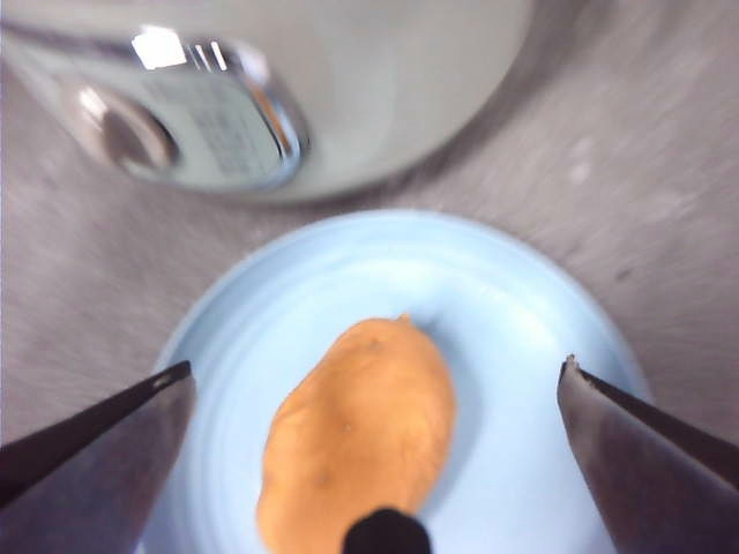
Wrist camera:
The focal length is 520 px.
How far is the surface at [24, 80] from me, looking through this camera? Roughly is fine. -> 197 millimetres
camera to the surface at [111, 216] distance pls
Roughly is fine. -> 278 millimetres
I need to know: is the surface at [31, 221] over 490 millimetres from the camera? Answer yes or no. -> no
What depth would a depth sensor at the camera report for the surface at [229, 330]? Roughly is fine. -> 235 millimetres
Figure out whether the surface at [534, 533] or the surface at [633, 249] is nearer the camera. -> the surface at [534, 533]
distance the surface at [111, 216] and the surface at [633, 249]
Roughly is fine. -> 264 millimetres
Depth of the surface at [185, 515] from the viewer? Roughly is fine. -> 213 millimetres
